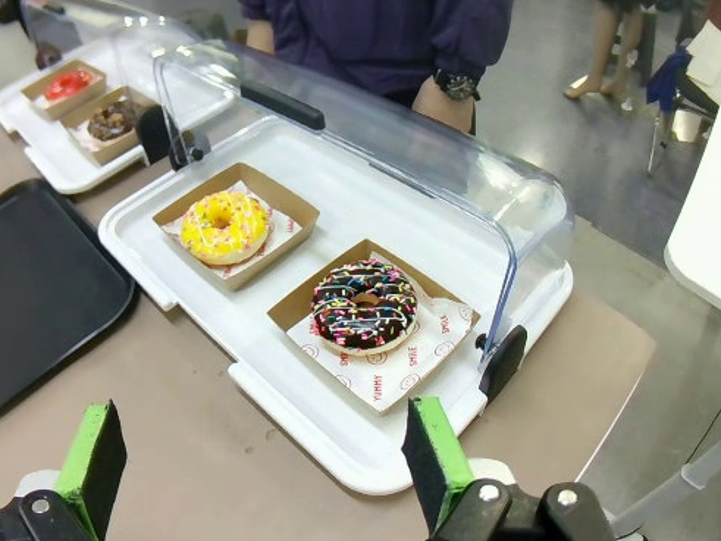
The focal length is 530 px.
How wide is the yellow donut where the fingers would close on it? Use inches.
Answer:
Approx. 3.6 inches
